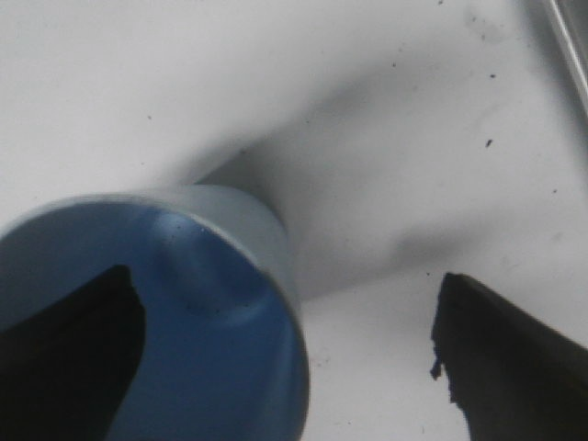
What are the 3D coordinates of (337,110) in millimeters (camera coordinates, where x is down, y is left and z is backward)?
(-32, -15, -159)

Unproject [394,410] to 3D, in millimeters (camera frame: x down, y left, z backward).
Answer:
(81, -39, -176)

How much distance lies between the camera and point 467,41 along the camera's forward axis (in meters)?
0.152

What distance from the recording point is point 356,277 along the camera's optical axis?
0.553 ft

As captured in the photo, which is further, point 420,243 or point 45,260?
point 420,243

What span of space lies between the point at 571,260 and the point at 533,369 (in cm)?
10.3

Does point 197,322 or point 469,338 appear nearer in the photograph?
point 469,338

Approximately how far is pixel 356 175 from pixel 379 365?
0.242ft

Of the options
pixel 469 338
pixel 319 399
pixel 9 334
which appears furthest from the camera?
pixel 319 399

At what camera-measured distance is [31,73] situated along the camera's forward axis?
0.165 metres

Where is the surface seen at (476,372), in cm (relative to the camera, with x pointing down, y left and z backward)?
(3.6, -3.8, -9.4)

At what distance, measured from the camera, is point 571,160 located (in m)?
0.155

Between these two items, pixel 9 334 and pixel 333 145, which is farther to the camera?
pixel 333 145

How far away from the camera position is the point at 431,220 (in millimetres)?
163

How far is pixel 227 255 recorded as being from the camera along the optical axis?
168mm

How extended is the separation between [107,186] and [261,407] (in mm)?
100

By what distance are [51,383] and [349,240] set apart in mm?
110

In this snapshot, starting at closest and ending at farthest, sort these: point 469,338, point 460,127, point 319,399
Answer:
point 469,338 → point 460,127 → point 319,399

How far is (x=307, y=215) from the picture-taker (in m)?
0.166

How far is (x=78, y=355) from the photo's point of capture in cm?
8.4

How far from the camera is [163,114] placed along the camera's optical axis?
164 millimetres

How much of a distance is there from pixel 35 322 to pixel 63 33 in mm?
121
